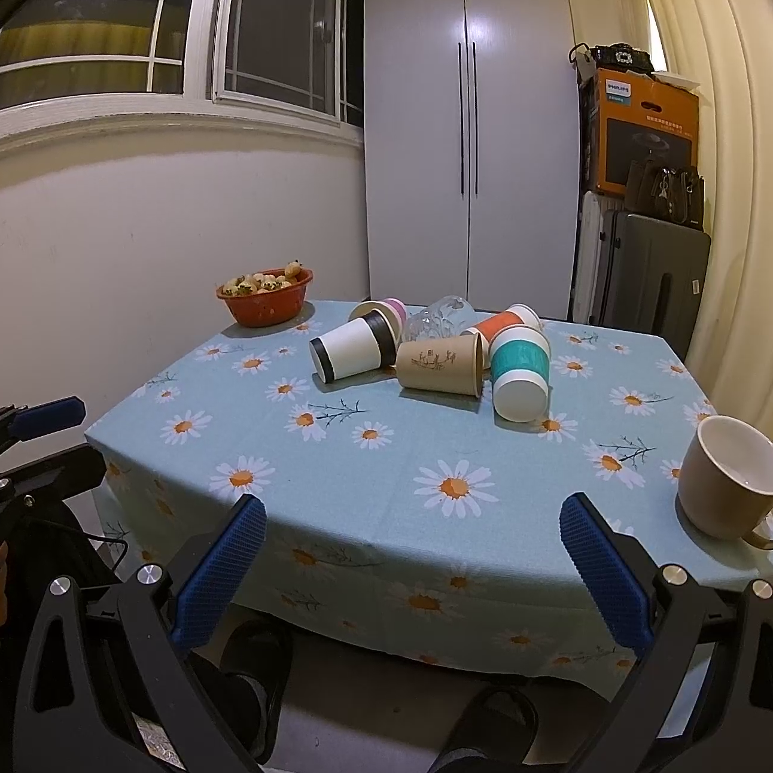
Q: Can I get the width of the teal-banded cup @ <519, 349>, in cm? No need to be exact. Answer in JSON.
A: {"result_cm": 6}
Q: How much length does the black-banded paper cup @ <356, 347> have, in cm? No need to be exact. Answer in JSON.
A: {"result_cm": 10}
Q: Which one is closer to the lens, the teal-banded cup @ <519, 349> or the black-banded paper cup @ <356, 347>, in this image? Answer in JSON.
A: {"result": "teal-banded cup"}
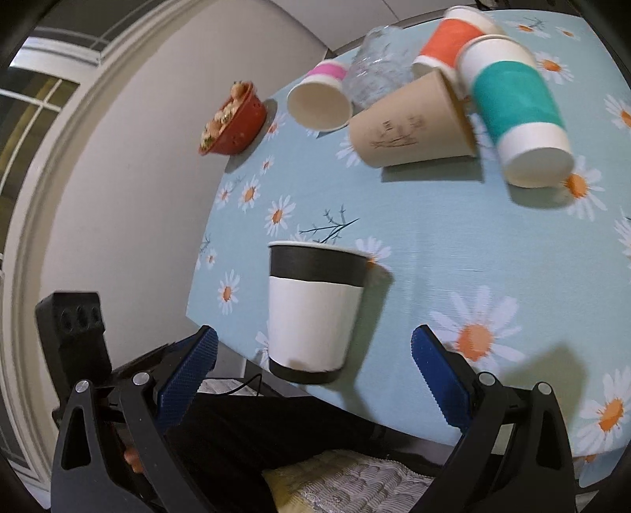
Q: Can I get the width of the kraft cup @ <316, 282>, in cm? No need to be exact. Answer in JSON.
A: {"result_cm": 6}
